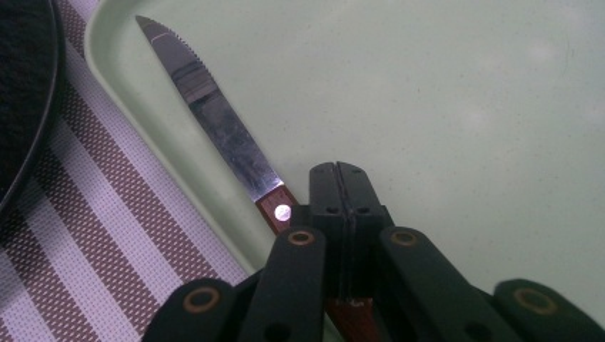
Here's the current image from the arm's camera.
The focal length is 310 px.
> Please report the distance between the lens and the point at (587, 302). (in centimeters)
10.8 cm
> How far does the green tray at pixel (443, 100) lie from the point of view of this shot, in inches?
5.1 in
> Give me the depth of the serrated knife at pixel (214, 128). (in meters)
0.126 m
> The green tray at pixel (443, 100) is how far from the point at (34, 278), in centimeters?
17.5 cm
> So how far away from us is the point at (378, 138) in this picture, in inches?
4.9 in
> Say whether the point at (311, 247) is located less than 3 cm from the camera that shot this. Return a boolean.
false
